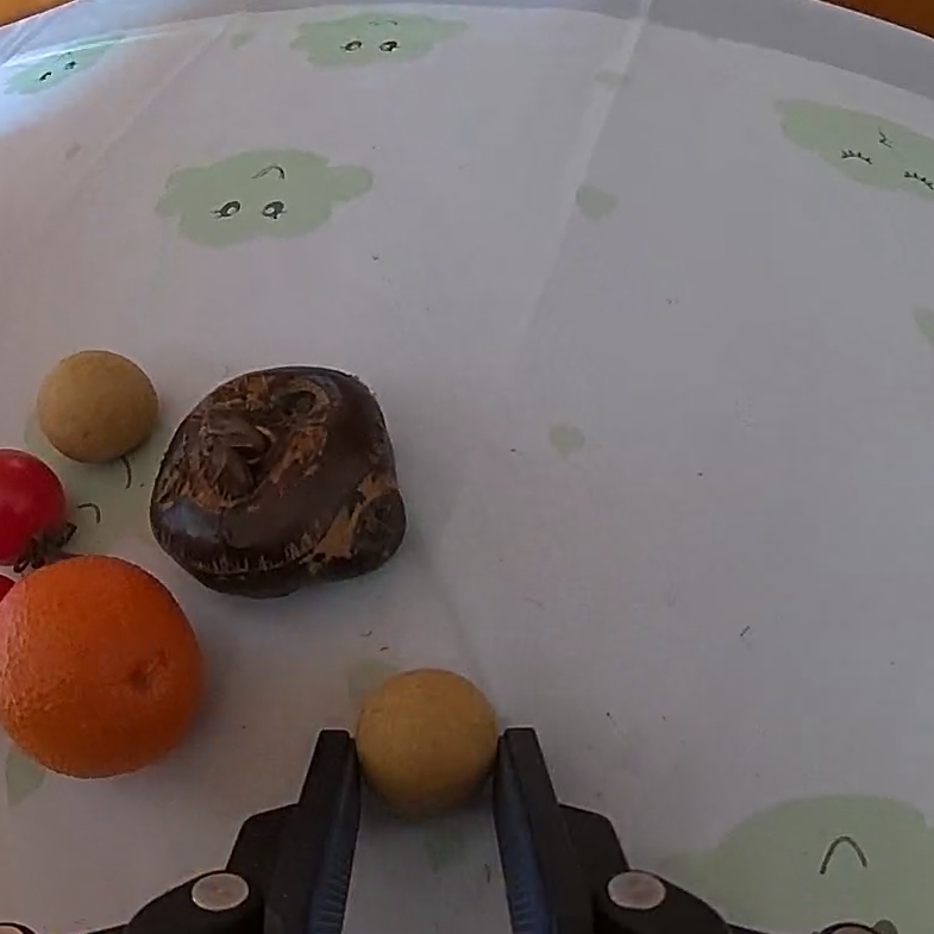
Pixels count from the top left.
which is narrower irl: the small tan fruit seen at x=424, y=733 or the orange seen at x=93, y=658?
small tan fruit
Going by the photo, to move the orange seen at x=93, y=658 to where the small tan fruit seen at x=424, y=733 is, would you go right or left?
right
